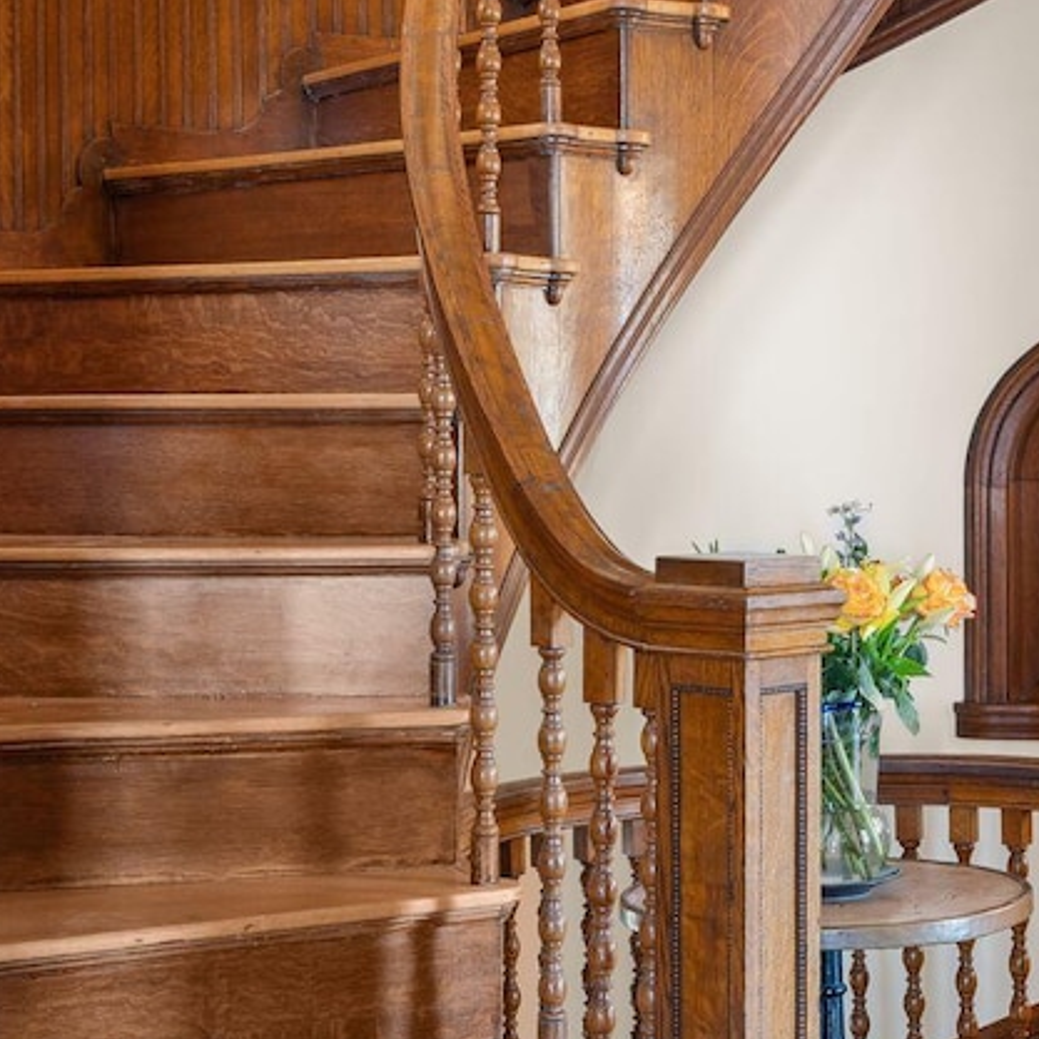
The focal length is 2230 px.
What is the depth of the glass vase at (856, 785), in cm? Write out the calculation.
Edges: (856, 696), (856, 896)
Physical size ≈ 28.0 cm
Size in pixels = 896 - 696 = 200 px
Depth = focal length × physical size / size in pixels = 2230 × 28.0 / 200 = 312.2 cm
